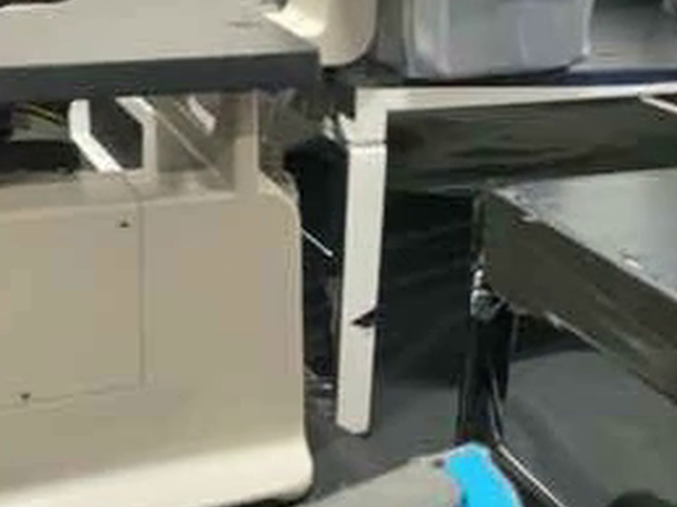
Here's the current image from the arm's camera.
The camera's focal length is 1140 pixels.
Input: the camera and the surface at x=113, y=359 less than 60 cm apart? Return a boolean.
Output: true
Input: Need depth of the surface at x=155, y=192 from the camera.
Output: Looks like 40 cm.
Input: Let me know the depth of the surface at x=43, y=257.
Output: Estimated at 39 cm.
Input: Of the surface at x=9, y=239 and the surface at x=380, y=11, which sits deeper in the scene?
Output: The surface at x=380, y=11, by depth.
